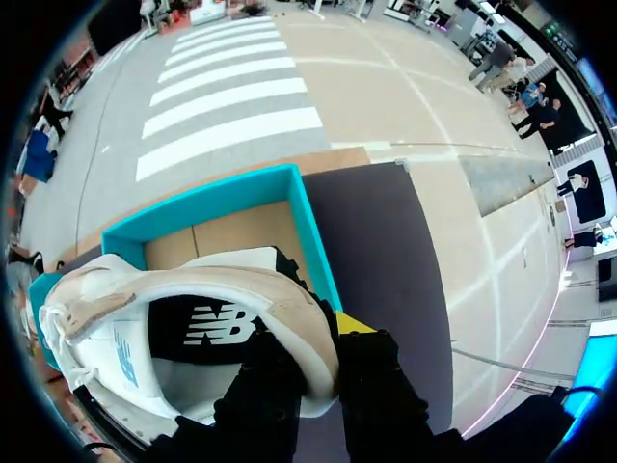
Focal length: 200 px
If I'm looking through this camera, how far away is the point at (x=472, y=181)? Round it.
Approximately 64 inches.
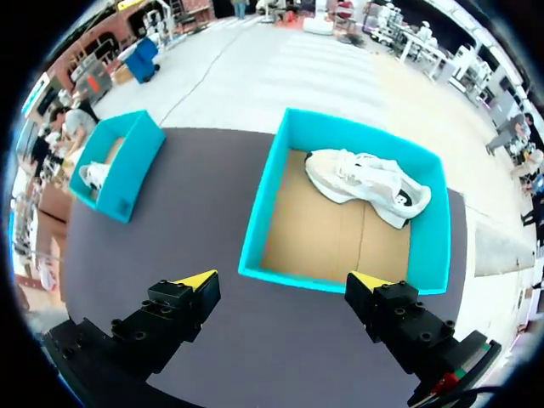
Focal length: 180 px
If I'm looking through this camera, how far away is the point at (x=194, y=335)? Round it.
Approximately 3 inches.
